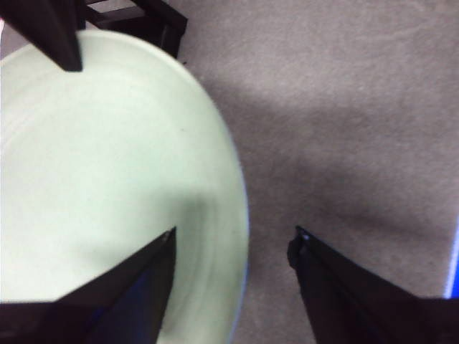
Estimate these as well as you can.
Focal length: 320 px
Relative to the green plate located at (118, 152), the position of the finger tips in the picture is lower.
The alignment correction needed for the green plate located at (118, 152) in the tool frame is 0.059 metres left and 0.023 metres up.
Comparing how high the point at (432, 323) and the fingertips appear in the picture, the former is lower.
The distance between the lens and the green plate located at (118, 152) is 0.164 metres.
